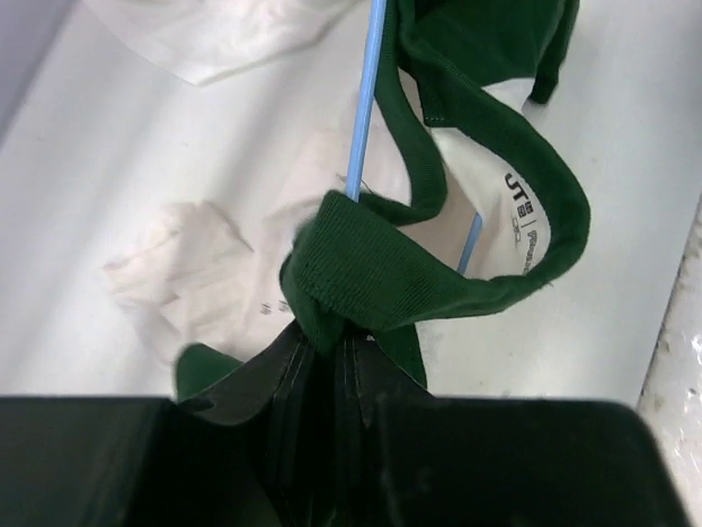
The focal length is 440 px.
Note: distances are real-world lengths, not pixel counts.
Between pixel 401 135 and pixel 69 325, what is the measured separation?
0.422 m

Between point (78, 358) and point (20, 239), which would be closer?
point (78, 358)

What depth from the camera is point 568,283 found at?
15.29 inches

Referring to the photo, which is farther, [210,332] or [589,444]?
[210,332]

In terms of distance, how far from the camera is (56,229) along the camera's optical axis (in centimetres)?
46.6

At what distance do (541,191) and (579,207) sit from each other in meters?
0.015

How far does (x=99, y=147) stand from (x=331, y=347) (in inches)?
18.92

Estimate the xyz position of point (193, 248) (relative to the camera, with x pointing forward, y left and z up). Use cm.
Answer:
(43.2, 15.5, 1.4)

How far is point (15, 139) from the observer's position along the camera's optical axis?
0.497m

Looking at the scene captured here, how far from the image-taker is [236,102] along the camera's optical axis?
0.468 metres

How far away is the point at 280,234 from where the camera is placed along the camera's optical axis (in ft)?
1.411

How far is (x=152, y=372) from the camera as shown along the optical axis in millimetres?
420

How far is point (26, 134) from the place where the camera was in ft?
1.628

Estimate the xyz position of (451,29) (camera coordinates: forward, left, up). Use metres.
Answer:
(0.168, -0.038, 0.089)

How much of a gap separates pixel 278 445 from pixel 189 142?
45.2 centimetres

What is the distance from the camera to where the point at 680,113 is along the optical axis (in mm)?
406

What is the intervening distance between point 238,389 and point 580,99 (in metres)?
0.453

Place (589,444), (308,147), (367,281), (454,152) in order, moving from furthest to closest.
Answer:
(308,147), (454,152), (367,281), (589,444)

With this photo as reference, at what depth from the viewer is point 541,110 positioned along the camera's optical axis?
1.391 feet

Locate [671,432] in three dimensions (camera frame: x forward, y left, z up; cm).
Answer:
(35.3, -25.9, -13.7)

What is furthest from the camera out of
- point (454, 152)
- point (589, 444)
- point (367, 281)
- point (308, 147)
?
point (308, 147)

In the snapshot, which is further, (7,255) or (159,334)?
(7,255)

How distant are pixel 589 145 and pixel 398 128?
1.034ft
